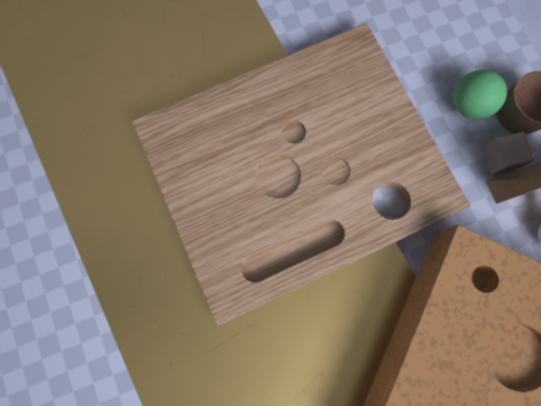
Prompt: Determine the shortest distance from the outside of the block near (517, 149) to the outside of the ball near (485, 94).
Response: Around 0.020 m.

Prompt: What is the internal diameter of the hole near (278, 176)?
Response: Around 0.037 m.

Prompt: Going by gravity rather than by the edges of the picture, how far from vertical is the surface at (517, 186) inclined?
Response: Around 0°.

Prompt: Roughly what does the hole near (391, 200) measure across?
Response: Around 0.031 m.

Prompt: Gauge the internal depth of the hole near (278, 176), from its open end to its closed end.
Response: Around 0.005 m.

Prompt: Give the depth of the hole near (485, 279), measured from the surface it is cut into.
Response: Around 0.017 m.

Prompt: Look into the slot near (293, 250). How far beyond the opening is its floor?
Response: Around 0.011 m.

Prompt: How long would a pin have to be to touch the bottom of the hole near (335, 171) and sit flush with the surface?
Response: Around 0.004 m.

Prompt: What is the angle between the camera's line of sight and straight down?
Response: Around 11°.

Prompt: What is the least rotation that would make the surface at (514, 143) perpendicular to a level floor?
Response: Around 90°.

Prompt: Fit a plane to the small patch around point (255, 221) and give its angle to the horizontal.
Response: Around 0°.

